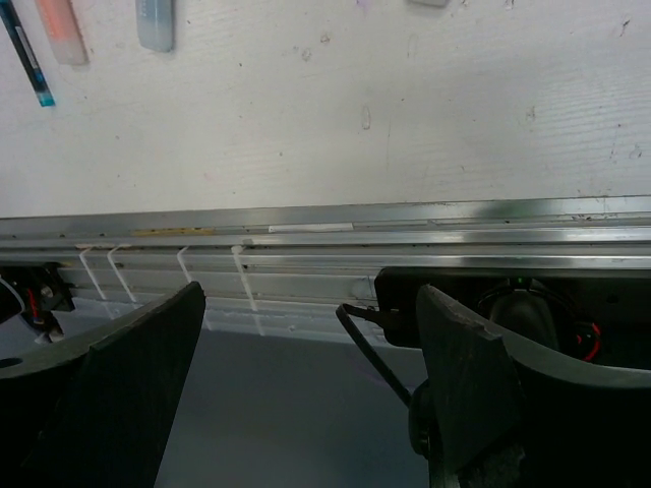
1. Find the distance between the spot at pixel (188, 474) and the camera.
Depth: 64.7 centimeters.
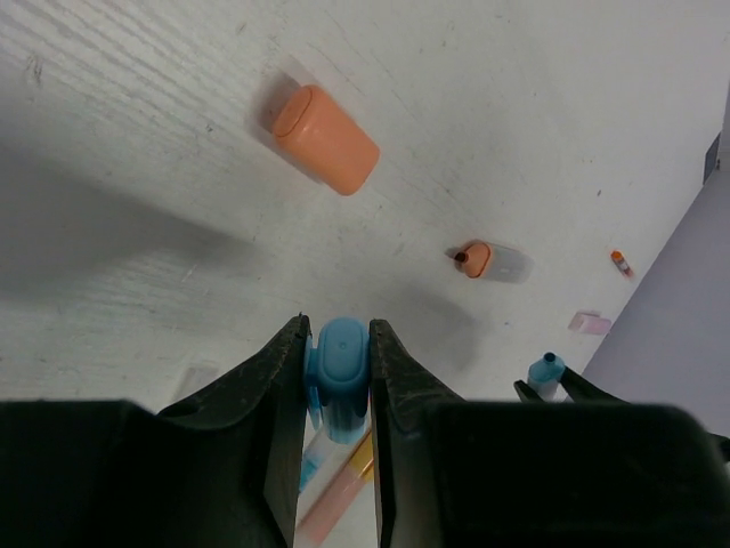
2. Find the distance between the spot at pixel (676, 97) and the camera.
Depth: 40.8 centimeters.
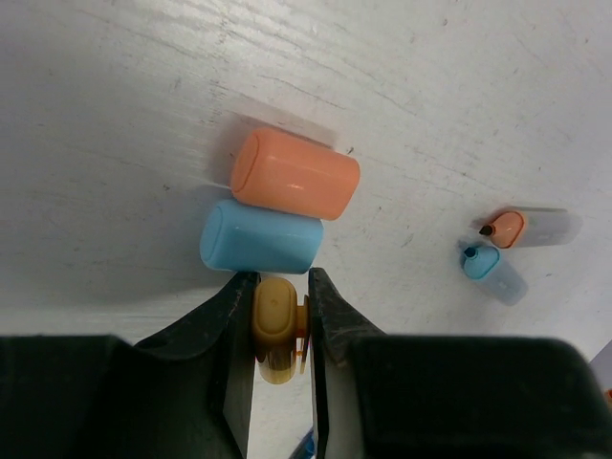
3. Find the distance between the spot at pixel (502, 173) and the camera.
Depth: 19.6 centimeters.
